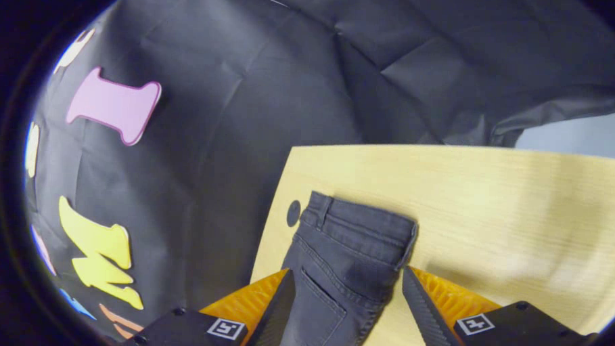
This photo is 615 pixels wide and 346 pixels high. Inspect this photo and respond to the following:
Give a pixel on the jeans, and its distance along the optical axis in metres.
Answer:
(344, 259), 0.207 metres

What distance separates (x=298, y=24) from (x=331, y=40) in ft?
0.389

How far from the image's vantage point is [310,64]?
0.536m

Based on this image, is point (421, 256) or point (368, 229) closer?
point (421, 256)

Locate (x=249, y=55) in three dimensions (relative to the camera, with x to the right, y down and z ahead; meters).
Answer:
(-0.169, -0.352, 0.485)

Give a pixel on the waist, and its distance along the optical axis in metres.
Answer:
(361,218), 0.209 metres

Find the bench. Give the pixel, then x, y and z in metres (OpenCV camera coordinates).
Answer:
[520,218], at (0.144, 0.034, 0.091)

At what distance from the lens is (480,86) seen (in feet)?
1.755

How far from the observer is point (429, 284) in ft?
0.322

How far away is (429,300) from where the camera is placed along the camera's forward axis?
3.14 inches

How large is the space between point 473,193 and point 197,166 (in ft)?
1.688

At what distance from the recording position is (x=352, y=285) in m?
0.181

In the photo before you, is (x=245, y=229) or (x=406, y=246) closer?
(x=406, y=246)

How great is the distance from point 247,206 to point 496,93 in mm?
940

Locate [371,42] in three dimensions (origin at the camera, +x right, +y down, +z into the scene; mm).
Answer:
(181, -483, 563)

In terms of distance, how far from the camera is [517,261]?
0.266ft

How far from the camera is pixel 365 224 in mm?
203

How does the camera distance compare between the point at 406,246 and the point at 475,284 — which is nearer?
the point at 475,284

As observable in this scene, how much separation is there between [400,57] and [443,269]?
734 millimetres

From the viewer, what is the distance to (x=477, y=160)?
0.140 meters
